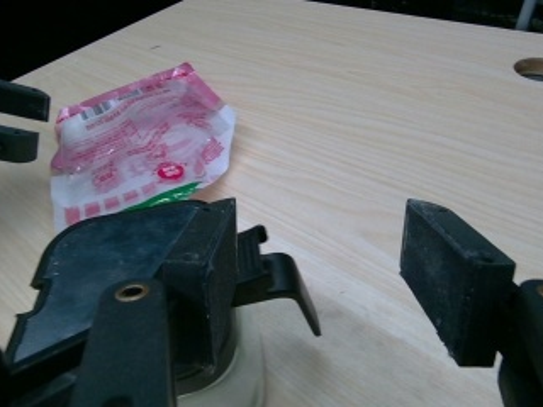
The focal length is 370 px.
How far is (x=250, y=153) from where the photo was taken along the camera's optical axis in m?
0.318

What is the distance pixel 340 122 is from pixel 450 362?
21.7 cm

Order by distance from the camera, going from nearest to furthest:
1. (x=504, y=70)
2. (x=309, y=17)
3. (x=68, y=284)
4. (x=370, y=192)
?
(x=68, y=284) → (x=370, y=192) → (x=504, y=70) → (x=309, y=17)

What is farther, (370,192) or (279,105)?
(279,105)

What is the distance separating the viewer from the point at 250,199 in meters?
0.279

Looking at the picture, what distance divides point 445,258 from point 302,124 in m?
0.272

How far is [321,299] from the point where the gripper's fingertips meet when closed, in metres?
0.115

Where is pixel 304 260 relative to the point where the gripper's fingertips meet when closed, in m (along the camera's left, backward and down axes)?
(-0.007, -0.123, 0.030)

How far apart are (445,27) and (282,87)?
22.6 centimetres

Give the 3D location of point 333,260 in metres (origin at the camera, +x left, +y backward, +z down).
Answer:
(-0.039, -0.232, 0.036)

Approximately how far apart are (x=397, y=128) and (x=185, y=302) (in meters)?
0.288

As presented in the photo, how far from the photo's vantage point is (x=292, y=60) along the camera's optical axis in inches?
16.79

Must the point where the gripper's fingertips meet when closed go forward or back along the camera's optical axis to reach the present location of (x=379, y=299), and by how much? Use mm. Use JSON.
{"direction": "forward", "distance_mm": 98}

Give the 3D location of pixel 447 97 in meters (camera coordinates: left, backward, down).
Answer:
(-0.165, -0.338, -0.100)

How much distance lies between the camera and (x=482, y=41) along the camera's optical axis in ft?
1.324

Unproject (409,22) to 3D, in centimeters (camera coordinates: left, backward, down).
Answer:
(-17.6, -45.9, -23.0)

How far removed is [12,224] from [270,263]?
0.845ft

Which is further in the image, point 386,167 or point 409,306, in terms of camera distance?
point 386,167

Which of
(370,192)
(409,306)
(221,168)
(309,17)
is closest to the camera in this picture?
(409,306)

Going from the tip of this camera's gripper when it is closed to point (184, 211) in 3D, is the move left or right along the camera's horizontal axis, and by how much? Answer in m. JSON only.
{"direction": "left", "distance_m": 0.051}

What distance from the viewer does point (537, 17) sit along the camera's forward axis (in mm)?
1380

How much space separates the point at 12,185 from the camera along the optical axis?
1.090 ft

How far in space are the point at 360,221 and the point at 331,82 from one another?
0.628 feet

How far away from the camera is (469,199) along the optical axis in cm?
25.0

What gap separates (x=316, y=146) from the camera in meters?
0.312

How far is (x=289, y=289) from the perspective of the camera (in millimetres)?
138
